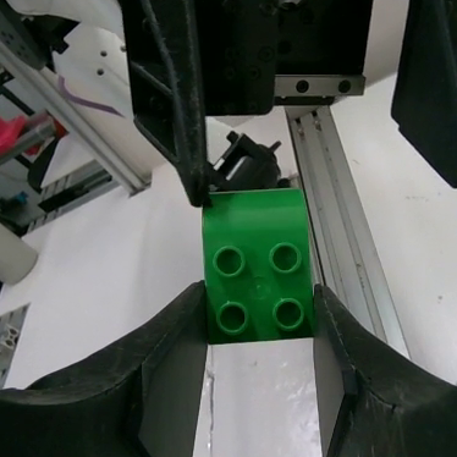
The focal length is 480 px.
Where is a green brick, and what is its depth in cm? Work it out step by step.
Pixel: (257, 235)
Edge pixels: (252, 191), (262, 339)
Size in pixels = sqrt((262 - 252)^2 + (339 - 191)^2) = 148 px
Physical size ≈ 4.5 cm
Distance = focal length * physical size / size in pixels = 480 * 4.5 / 148 = 14.6 cm
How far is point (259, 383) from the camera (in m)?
0.500
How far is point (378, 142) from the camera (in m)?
0.656
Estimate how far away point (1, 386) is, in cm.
70.0
